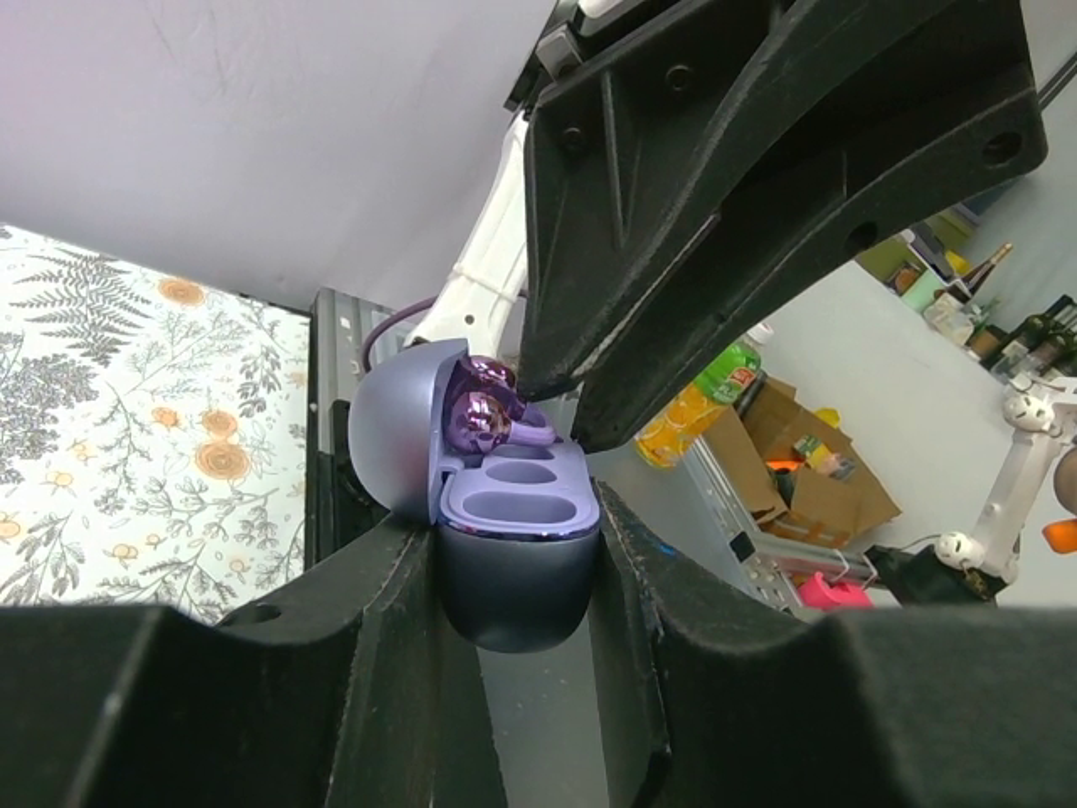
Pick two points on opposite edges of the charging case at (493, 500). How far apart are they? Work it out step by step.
Real size ≈ 5.4 cm
Endpoints: (399, 353), (575, 628)
Apparent size = √((575 - 399)² + (628 - 353)²) = 326 px
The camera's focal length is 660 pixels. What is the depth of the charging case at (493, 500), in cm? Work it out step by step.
Depth = focal length × real size / apparent size = 660 × 5.4 / 326 = 10.9 cm
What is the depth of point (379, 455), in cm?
10.0
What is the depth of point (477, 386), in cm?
13.0
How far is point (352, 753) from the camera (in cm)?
6.4
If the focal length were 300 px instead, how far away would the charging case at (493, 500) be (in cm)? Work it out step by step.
Depth = focal length × real size / apparent size = 300 × 5.4 / 326 = 5.0 cm
